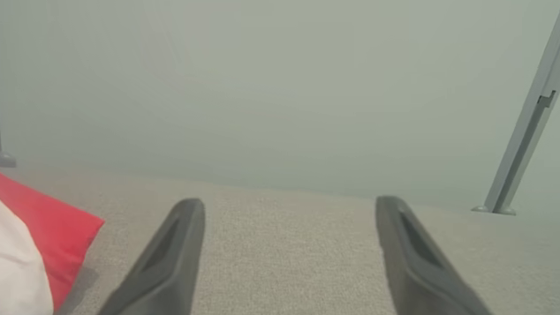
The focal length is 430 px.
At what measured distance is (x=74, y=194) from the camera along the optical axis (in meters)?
0.435

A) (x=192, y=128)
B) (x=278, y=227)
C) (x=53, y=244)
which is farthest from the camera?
(x=192, y=128)

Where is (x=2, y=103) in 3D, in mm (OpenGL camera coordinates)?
(-466, 90, -743)

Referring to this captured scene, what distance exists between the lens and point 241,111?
78.0 centimetres

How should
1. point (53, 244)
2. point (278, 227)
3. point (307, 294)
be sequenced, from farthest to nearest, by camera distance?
point (278, 227), point (307, 294), point (53, 244)

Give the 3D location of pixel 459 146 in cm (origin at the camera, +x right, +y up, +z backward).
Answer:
(35.2, 2.2, -84.2)

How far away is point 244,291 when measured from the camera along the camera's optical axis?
32.5cm

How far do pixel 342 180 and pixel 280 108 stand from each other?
0.190 metres

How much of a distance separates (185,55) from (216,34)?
0.062 metres

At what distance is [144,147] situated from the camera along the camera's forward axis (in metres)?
0.791

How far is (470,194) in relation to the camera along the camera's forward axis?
2.917 feet

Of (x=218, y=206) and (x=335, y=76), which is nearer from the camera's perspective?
(x=218, y=206)

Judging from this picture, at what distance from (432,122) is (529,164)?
0.249 m

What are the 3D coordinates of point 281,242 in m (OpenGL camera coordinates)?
(0.001, -0.078, -0.397)

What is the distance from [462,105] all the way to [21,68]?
76.7 cm

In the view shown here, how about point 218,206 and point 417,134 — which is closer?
point 218,206

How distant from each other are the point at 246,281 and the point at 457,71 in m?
0.618

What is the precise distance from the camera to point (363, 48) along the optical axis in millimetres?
752

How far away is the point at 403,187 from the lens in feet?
2.838

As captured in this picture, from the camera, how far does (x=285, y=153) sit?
2.690 feet

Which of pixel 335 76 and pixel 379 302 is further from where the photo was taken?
pixel 335 76

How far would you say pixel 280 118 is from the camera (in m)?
0.791

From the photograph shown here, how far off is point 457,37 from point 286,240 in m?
0.549
